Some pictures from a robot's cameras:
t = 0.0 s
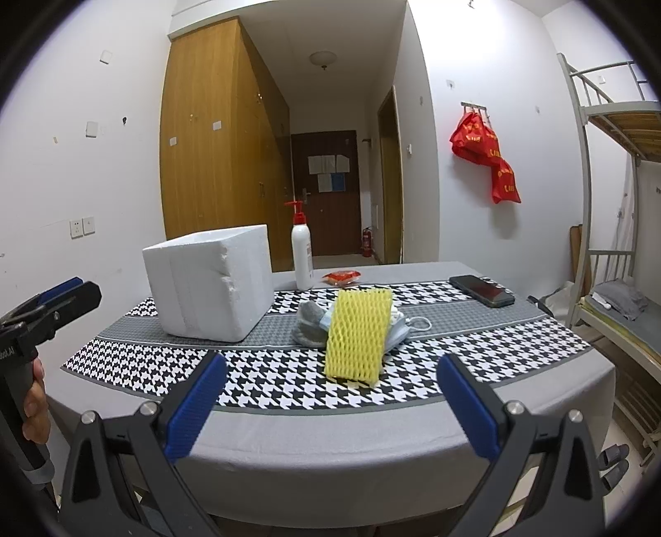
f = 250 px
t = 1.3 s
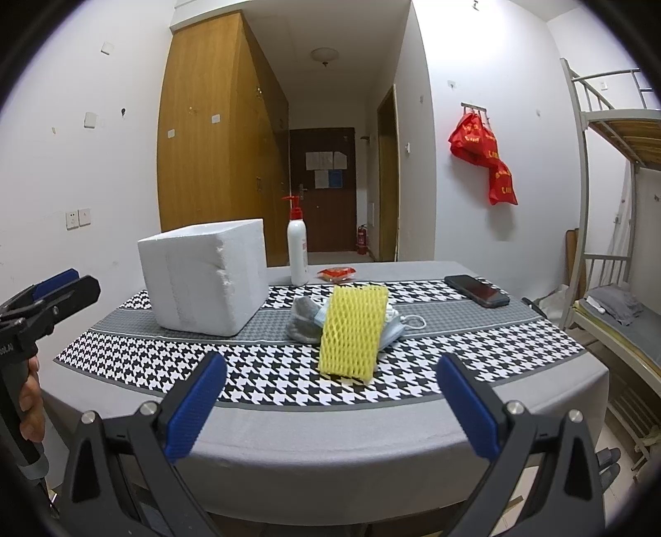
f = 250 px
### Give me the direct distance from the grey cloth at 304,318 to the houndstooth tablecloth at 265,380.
0.104 m.

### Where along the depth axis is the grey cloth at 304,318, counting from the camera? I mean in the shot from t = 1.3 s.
0.344 m.

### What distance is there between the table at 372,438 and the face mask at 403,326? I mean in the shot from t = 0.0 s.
0.181 m.

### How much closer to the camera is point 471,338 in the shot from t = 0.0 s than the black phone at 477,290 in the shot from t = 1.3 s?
0.141 m.

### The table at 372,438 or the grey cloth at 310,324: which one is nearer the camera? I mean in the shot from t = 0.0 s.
The table.

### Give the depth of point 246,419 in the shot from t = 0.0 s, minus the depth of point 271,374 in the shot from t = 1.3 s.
-0.063 m.

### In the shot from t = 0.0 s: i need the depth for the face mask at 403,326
0.345 m.

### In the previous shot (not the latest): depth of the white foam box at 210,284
0.336 m.

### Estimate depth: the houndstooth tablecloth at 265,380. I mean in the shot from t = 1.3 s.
0.274 m.

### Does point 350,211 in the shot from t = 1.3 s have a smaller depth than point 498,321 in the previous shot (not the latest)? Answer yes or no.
No.

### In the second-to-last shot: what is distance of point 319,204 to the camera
3.925 m.

